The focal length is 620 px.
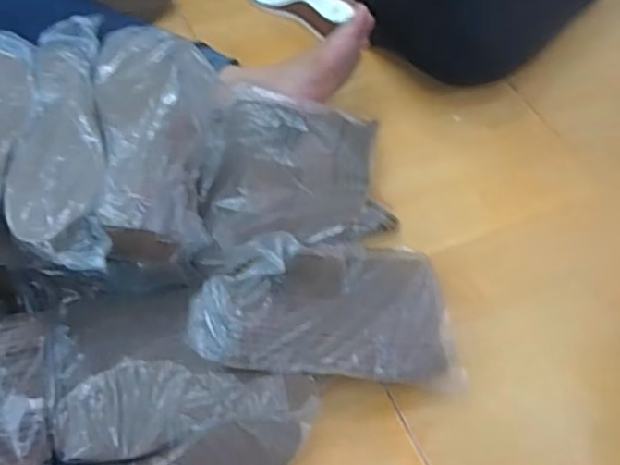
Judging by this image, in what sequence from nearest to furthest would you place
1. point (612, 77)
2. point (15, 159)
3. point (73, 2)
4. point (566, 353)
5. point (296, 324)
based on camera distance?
point (15, 159)
point (296, 324)
point (566, 353)
point (73, 2)
point (612, 77)

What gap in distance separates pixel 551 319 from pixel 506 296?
0.176 feet

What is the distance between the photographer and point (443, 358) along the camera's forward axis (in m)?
0.667

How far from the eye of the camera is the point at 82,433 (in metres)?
0.547

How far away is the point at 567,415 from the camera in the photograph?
68.7 cm

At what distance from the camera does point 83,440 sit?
547 millimetres

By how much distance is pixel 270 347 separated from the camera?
1.892ft

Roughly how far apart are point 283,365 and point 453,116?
1.639ft

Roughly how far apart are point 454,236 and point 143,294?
1.294ft

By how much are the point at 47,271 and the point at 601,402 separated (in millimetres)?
603

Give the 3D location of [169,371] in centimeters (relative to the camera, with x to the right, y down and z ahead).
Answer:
(-13.1, 12.9, 56.7)

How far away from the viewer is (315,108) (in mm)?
784

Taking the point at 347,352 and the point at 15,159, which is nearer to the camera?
the point at 15,159

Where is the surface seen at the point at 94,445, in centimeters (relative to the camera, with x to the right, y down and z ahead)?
(-19.6, 19.4, 55.0)

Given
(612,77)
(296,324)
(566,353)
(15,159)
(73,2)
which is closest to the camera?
(15,159)

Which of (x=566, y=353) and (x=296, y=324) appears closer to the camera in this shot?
(x=296, y=324)

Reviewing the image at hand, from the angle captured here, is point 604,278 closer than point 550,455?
No

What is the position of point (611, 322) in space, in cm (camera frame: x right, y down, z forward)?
(34.3, 10.3, 75.1)

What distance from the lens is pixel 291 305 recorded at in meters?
0.619

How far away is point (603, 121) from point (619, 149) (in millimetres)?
53

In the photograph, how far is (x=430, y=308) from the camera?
2.258 feet

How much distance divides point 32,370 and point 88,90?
0.881ft

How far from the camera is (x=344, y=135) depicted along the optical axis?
78.1cm
